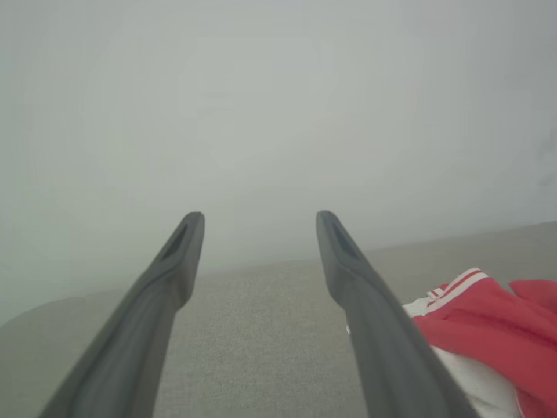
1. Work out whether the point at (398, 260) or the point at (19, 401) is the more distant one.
The point at (398, 260)
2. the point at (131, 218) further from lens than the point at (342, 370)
Yes
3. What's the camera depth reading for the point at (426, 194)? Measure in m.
0.647 metres
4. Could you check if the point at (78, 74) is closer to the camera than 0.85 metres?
Yes
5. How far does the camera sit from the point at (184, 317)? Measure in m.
0.375 metres
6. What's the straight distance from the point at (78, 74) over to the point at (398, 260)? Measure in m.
0.641 metres
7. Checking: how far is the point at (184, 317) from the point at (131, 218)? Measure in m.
0.304 metres
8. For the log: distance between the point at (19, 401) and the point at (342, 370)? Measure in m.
0.334 metres
